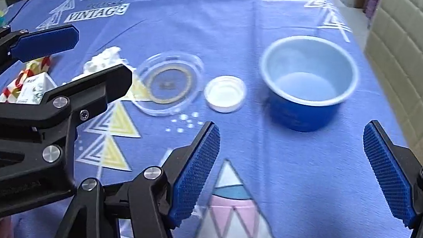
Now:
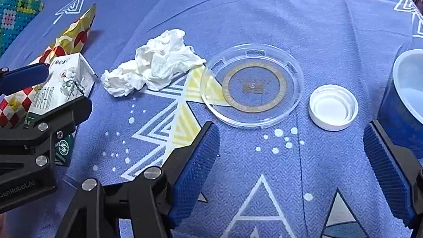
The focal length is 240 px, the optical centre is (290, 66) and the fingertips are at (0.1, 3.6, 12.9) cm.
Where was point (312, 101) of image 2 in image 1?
[210, 90]
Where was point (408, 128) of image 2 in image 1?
[280, 103]
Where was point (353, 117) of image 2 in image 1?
[242, 100]
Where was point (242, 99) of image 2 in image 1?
[159, 94]
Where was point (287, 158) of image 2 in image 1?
[189, 135]
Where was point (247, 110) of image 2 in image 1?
[162, 102]
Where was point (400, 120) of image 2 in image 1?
[273, 98]
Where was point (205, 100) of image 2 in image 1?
[133, 98]
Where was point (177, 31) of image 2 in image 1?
[114, 48]
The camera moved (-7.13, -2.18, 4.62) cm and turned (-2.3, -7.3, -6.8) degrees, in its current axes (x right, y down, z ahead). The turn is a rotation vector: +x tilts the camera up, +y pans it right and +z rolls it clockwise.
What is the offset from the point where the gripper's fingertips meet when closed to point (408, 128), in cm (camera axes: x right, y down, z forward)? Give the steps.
Match in image 1: (280, 103)
Lens distortion: too large to triangulate
Estimated depth ≈ 15.0 cm
Right of the camera ≈ 8.3 cm
Down from the camera ≈ 4.3 cm
From the fingertips = (right, down, depth) - fingertips = (8.3, 4.3, 15.0) - (0.1, 3.6, 12.9) = (8.2, 0.7, 2.1) cm
Between the fingers? no
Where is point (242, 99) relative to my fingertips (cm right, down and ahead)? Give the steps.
Match in image 1: (159, 94)
Lens distortion: too large to triangulate
Estimated depth ≈ 19.8 cm
Right of the camera = (x - centre x) × depth / focal length = (242 - 290) × 19.8 / 240 = -4.0 cm
Down from the camera = (y - centre y) × depth / focal length = (99 - 66) × 19.8 / 240 = 2.7 cm
From the fingertips = (right, down, depth) - fingertips = (-4.0, 2.7, 19.8) - (0.1, 3.6, 12.9) = (-4.1, -0.9, 6.9) cm
Between the fingers? no
